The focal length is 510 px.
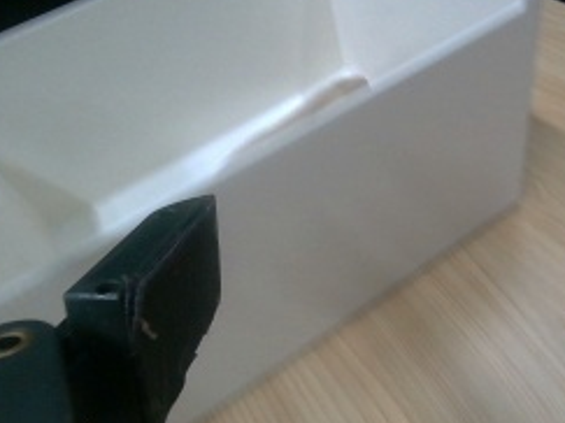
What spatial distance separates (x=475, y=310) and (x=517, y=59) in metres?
0.137

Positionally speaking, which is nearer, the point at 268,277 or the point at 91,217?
the point at 268,277

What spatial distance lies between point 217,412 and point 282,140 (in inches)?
6.52

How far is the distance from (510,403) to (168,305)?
221 mm

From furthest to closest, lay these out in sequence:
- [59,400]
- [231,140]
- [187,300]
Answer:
[231,140], [187,300], [59,400]

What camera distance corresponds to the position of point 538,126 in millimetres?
347

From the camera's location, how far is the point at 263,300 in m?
0.242

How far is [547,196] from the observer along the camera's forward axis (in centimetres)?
30.7

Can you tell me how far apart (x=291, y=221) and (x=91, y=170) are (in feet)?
0.747

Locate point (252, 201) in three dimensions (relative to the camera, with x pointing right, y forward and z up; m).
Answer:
(-0.011, 0.199, 0.004)

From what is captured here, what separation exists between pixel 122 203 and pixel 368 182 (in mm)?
239

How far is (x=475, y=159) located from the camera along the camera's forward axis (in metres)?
0.256

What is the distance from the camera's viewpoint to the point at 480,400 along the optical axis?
243 millimetres

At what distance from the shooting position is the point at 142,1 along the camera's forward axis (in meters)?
0.341

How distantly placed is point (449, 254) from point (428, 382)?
8.1 centimetres

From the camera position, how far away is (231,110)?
0.416 meters

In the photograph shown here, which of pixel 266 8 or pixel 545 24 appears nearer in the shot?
pixel 266 8

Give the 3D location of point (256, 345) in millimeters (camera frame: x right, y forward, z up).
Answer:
(-12, 261, -68)

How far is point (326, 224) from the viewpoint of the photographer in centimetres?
23.0

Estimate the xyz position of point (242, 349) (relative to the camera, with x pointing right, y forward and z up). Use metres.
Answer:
(-0.019, 0.258, -0.069)

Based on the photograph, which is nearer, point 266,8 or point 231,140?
point 266,8

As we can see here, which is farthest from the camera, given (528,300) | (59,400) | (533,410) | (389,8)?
(389,8)

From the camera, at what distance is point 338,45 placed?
0.416 meters
